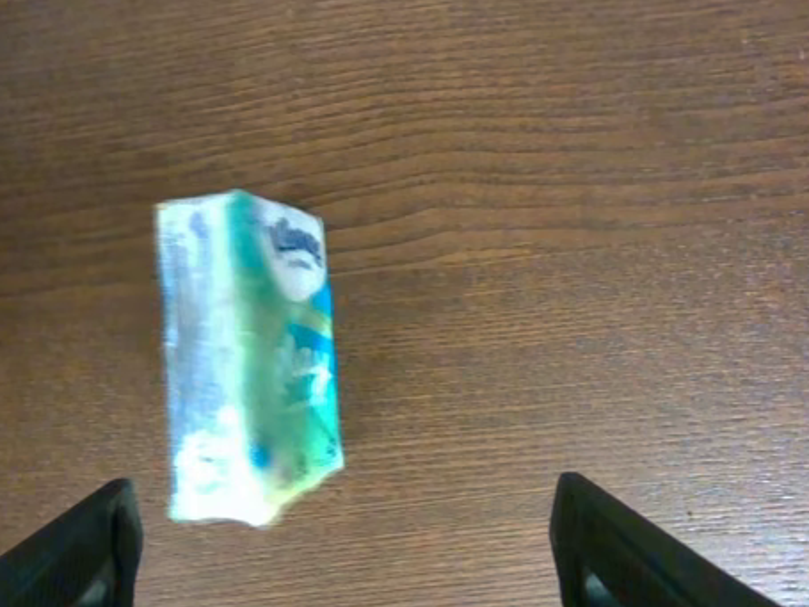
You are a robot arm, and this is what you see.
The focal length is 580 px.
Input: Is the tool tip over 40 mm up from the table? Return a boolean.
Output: True
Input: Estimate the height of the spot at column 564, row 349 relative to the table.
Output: Approximately 0 mm
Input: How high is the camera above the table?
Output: Approximately 182 mm
